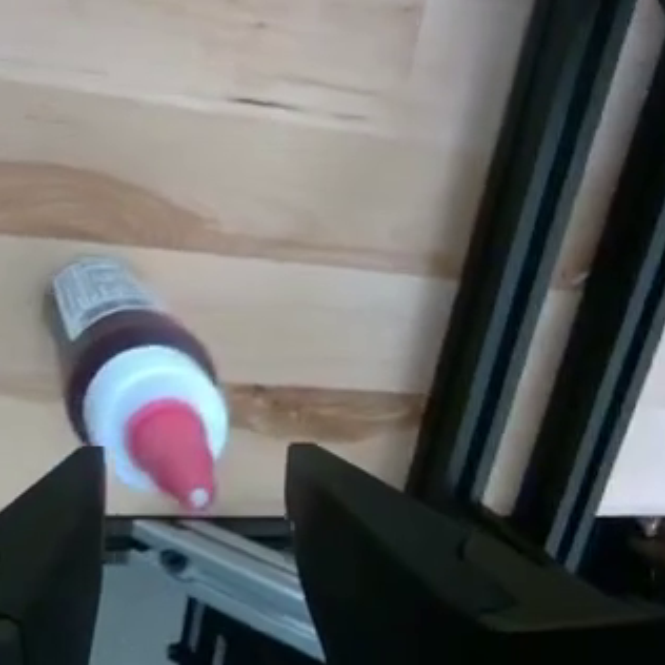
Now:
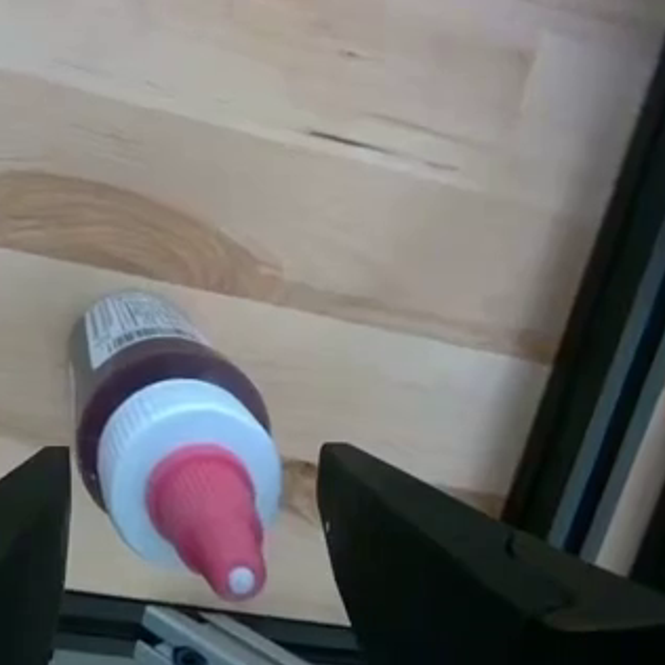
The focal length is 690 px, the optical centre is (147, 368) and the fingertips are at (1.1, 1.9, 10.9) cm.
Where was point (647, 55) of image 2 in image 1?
out of view
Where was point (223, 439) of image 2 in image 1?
[181, 393]
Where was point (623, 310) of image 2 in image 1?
[511, 230]
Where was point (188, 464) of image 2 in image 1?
[155, 415]
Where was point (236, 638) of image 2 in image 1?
[213, 538]
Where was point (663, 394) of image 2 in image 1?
[551, 295]
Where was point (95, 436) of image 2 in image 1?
[80, 396]
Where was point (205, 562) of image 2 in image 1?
[173, 487]
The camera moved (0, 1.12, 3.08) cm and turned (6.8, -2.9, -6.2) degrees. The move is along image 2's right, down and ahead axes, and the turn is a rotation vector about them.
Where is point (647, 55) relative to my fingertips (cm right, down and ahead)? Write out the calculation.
In image 1: out of view, so can't triangulate
Estimated depth: about 19.5 cm
Right of the camera: about 14.4 cm
Down from the camera: about -9.0 cm
From the fingertips = (right, down, depth) - fingertips = (14.4, -9.0, 19.5) - (1.1, 1.9, 10.9) = (13.3, -10.9, 8.6) cm
Would closing now pinch that exact spot? no
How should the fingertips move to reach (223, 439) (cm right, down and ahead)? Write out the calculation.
In image 1: (181, 393)
Lens distortion: small
With the camera's turn undone = (181, 393) rotated by (-6.8, 2.9, 6.2) degrees = (209, 481)
Shift in y = 481 - 439 = 42 px
Pixels from centre = 481 - 368 = 113 px
Depth = (focal length * move down - pixels from centre * move ahead) / shift = (690 * 1.12 - 113 * 3.08) / 42 = (772.8 - 348.04) / 42 = 424.76 / 42 = 10.1 cm
Right of the camera = (x - centre x) * depth / focal length = (223 - 147) * 10.1 / 690 = 1.1 cm
Down from the camera = (y - centre y) * depth / focal length = (439 - 368) * 10.1 / 690 = 1.0 cm
From the fingertips = (right, down, depth) - fingertips = (1.1, 1.0, 10.1) - (1.1, 1.9, 10.9) = (0.0, -0.9, -0.8) cm
Would closing now pinch that exact spot? maybe
